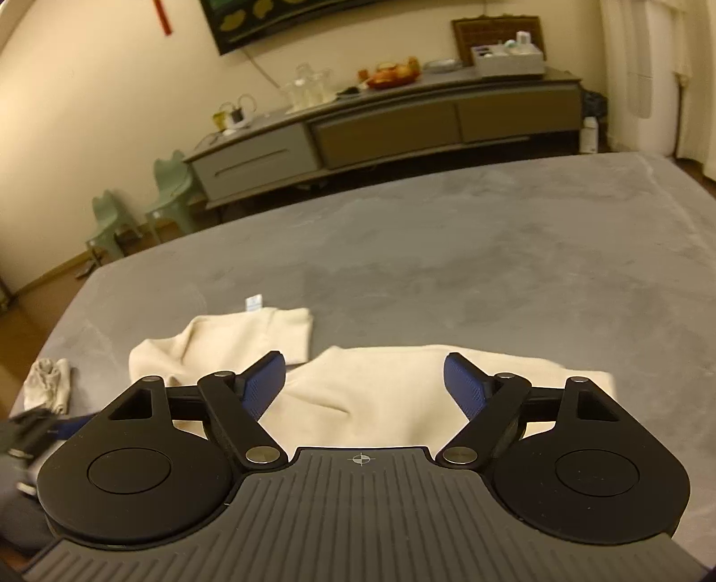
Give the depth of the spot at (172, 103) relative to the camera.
Approximately 1.452 m.
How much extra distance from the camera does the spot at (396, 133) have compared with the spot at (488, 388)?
Approximately 1.145 m.
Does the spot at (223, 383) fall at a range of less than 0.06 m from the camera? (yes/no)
No.
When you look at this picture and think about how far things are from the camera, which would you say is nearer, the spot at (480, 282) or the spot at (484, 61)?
The spot at (480, 282).
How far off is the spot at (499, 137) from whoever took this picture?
Approximately 1.196 m.
